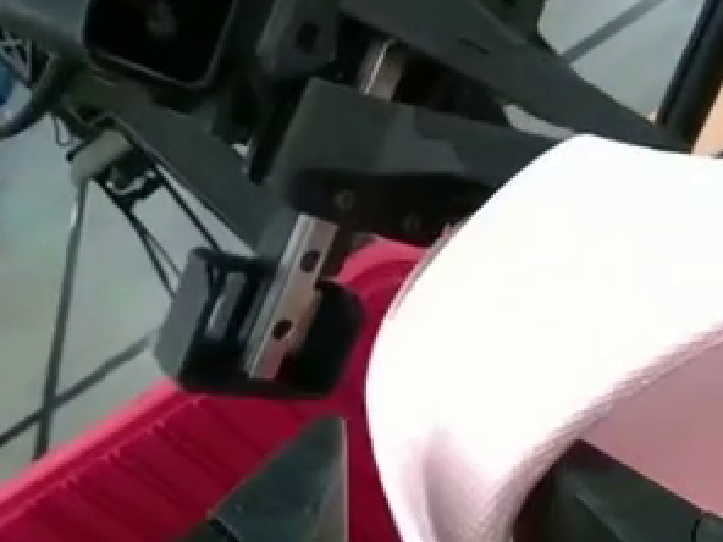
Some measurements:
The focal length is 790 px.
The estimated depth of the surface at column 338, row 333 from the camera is 9 inches.
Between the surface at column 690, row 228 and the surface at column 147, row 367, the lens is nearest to the surface at column 690, row 228.
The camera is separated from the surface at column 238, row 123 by 8 inches.
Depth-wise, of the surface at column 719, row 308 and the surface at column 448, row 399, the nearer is the surface at column 719, row 308.
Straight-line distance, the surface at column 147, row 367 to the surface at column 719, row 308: 99 inches.
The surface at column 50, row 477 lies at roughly 18 inches from the camera.
